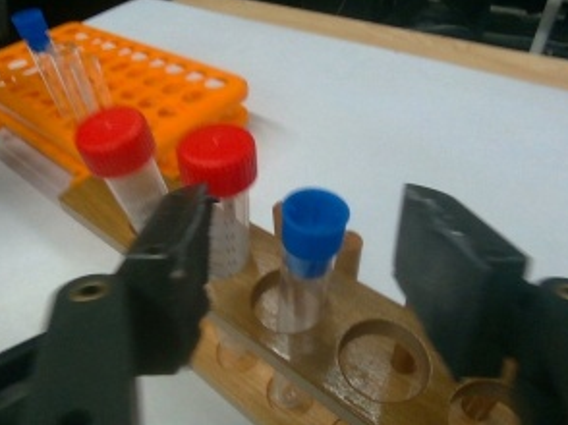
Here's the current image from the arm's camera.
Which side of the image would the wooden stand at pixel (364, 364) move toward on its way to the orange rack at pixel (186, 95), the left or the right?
left
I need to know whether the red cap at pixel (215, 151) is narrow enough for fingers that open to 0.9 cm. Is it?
nope
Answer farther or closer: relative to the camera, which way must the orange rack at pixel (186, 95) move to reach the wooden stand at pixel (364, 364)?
closer
